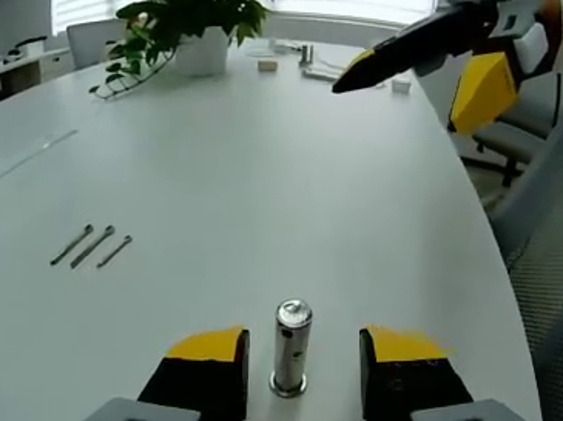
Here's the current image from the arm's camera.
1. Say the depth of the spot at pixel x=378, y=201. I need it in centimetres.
30.0
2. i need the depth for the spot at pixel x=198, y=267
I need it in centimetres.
22.1
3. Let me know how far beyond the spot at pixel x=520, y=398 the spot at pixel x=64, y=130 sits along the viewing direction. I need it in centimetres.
31.4
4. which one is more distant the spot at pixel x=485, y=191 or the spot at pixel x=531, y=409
spot at pixel x=485, y=191
